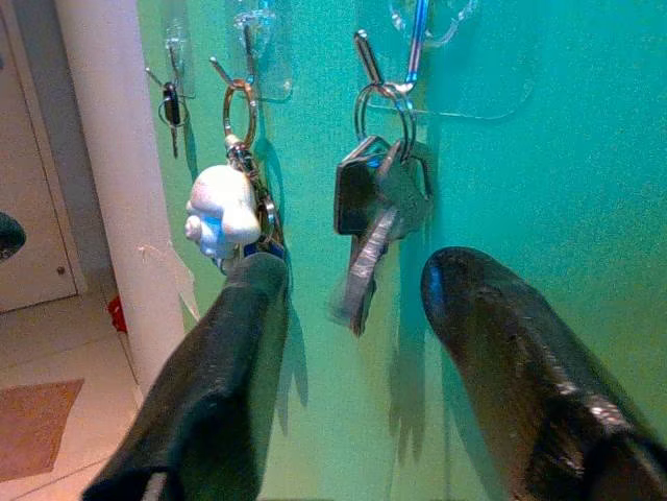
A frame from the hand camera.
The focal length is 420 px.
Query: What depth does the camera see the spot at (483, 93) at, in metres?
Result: Around 0.089 metres.
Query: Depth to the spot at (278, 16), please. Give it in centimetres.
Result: About 14.0 centimetres.
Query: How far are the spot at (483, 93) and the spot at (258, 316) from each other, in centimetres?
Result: Close to 6.5 centimetres.
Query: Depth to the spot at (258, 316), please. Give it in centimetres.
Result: It's 7.2 centimetres away.
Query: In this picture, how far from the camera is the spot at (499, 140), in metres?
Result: About 0.088 metres from the camera.
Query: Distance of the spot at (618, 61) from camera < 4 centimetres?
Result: Nope
